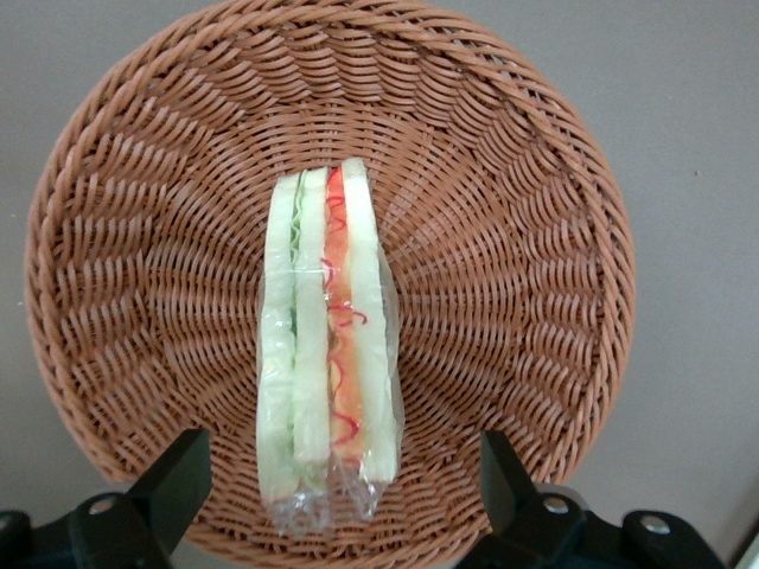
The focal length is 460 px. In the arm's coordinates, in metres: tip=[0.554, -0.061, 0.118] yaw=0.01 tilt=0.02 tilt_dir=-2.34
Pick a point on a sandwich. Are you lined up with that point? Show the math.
Sandwich: at (326, 356)
Spot straight below the gripper: (348, 437)
Error right in the image ≈ -0.009 m
Error up in the image ≈ 0.026 m
Image right, in the arm's axes = (cos(yaw), sin(yaw)) = (cos(0.01), sin(0.01)) = (1.000, 0.010)
Image up, in the arm's axes = (-sin(yaw), cos(yaw)) = (-0.010, 1.000)
Move = error right · image right + error up · image up = -0.009 · (1.000, 0.010) + 0.026 · (-0.010, 1.000) = (-0.009, 0.026) m
Target = tip + move = (0.554, -0.061) + (-0.009, 0.026) = (0.545, -0.035) m
Distance to move = √((-0.009)² + 0.026²) = 0.028 m
Lined up (within 0.02 m)? 0.028 ≥ 0.02, so no
